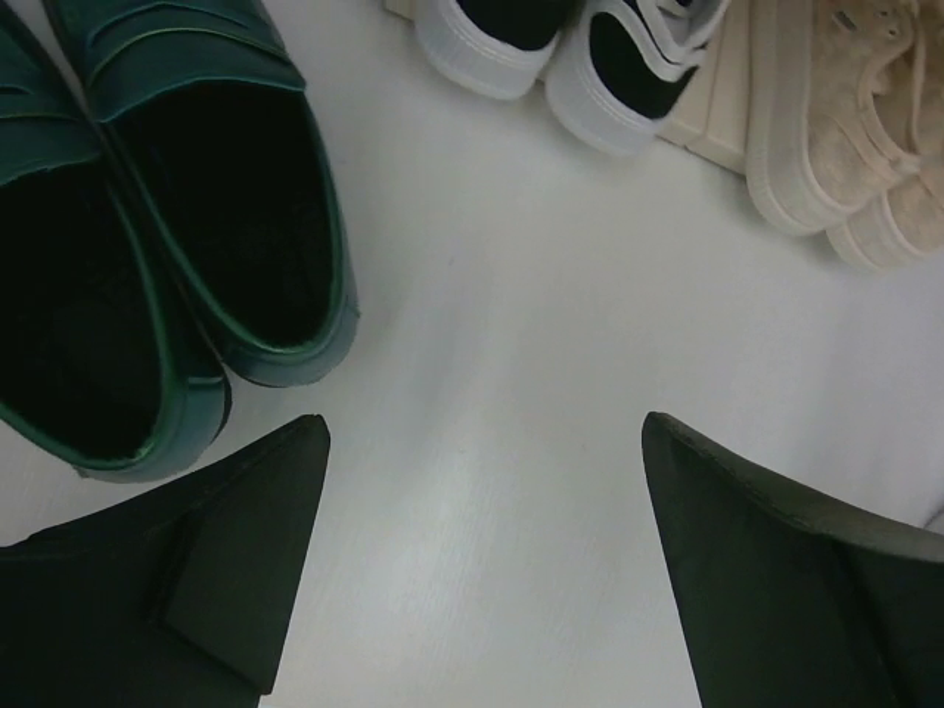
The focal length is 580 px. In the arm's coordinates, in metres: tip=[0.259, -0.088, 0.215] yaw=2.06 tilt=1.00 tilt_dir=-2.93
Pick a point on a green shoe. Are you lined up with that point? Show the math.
Green shoe: at (195, 87)
Spot straight below the gripper: (351, 411)
Offset right in the picture ≈ -0.080 m
Offset up in the picture ≈ 0.127 m
Picture right, in the arm's axes = (cos(yaw), sin(yaw)) = (cos(2.06), sin(2.06)) = (-0.470, 0.883)
Picture up, in the arm's axes = (-sin(yaw), cos(yaw)) = (-0.883, -0.470)
Move = offset right * picture right + offset up * picture up = -0.080 * (-0.470, 0.883) + 0.127 * (-0.883, -0.470) = (-0.075, -0.130) m
Goal = tip + move = (0.259, -0.088) + (-0.075, -0.130) = (0.184, -0.218) m
Length of the move = sqrt((-0.075)^2 + (-0.130)^2) = 0.150 m
Lined up (within 0.02 m)? 0.150 >= 0.02, so no
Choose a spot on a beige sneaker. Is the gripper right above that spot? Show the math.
Beige sneaker: at (828, 151)
Spot straight below the gripper: (351, 411)
Offset right in the picture ≈ 0.277 m
Offset up in the picture ≈ 0.162 m
Picture right, in the arm's axes = (cos(yaw), sin(yaw)) = (cos(2.06), sin(2.06)) = (-0.470, 0.883)
Picture up, in the arm's axes = (-sin(yaw), cos(yaw)) = (-0.883, -0.470)
Move = offset right * picture right + offset up * picture up = 0.277 * (-0.470, 0.883) + 0.162 * (-0.883, -0.470) = (-0.273, 0.168) m
Goal = tip + move = (0.259, -0.088) + (-0.273, 0.168) = (-0.014, 0.080) m
Length of the move = sqrt((-0.273)^2 + 0.168^2) = 0.321 m
Lined up (within 0.02 m)? 0.321 >= 0.02, so no
